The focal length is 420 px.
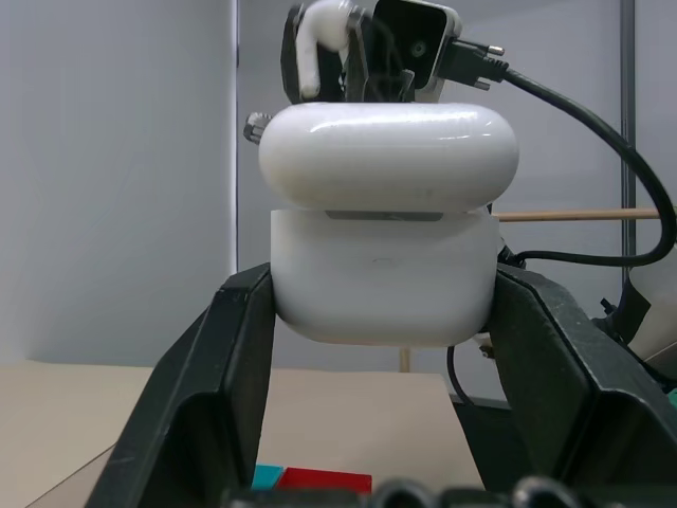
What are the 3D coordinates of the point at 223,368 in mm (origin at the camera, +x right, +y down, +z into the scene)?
(-17, 17, 62)

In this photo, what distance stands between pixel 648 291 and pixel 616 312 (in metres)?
0.041

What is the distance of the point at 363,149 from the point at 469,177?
1.9cm

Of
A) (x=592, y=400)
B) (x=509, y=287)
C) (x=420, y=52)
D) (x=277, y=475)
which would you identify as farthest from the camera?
(x=277, y=475)

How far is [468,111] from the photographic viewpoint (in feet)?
0.247

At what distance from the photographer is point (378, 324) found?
0.089 m

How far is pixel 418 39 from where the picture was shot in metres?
0.213

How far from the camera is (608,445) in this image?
0.062 m

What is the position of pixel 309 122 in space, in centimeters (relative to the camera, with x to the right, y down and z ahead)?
(-0.5, -2.4, 7.5)

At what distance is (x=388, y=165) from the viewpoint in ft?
0.242

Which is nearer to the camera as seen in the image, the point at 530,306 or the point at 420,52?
the point at 530,306

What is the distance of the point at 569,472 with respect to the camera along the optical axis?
2.56 inches

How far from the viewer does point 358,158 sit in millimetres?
74

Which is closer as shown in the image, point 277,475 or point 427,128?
point 427,128

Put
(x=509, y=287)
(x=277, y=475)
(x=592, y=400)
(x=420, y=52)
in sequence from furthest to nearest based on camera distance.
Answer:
(x=277, y=475) → (x=420, y=52) → (x=509, y=287) → (x=592, y=400)

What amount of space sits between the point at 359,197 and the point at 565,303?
1.65 inches

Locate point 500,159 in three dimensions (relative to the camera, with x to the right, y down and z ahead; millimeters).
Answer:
(29, -17, 74)

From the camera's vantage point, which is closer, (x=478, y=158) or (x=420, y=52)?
(x=478, y=158)

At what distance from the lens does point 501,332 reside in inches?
3.47

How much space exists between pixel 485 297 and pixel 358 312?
27 mm

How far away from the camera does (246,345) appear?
0.228 ft
